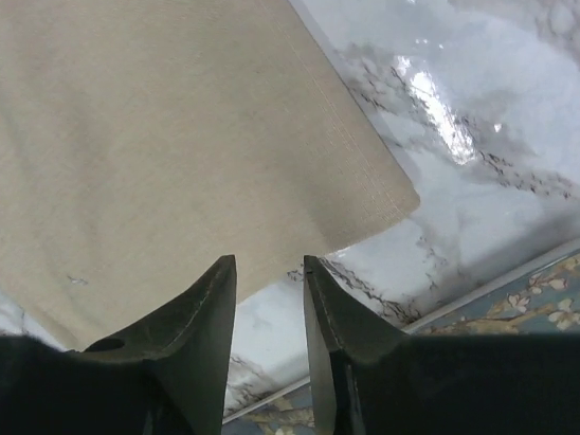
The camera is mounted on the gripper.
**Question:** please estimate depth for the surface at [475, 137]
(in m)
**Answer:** 0.182 m.

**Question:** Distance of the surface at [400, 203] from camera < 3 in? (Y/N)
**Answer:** N.

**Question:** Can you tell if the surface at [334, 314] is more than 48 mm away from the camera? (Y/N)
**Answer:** Y.

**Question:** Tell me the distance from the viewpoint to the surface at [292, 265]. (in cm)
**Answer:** 22.6 cm.

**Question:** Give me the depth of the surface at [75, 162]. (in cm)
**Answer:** 20.9 cm.

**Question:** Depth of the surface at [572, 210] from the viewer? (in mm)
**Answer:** 193 mm.

